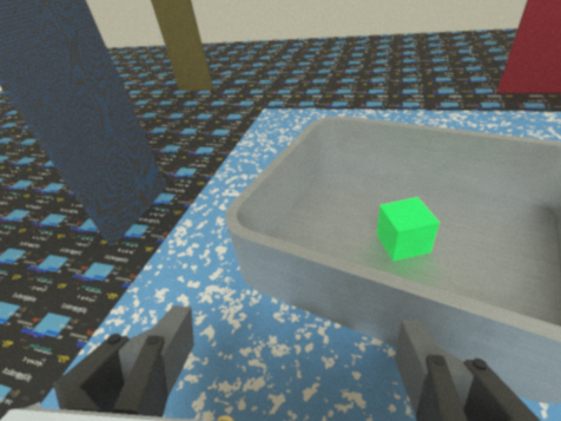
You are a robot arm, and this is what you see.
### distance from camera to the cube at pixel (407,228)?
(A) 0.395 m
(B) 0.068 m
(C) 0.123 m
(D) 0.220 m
(D) 0.220 m

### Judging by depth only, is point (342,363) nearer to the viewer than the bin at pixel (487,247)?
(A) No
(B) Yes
(B) Yes

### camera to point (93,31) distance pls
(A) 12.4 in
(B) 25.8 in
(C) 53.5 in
(C) 53.5 in

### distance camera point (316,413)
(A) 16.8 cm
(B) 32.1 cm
(A) 16.8 cm

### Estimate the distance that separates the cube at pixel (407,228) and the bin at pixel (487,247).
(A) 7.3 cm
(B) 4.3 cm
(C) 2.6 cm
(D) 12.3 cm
(A) 7.3 cm

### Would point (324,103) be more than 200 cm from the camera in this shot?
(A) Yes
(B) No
(A) Yes

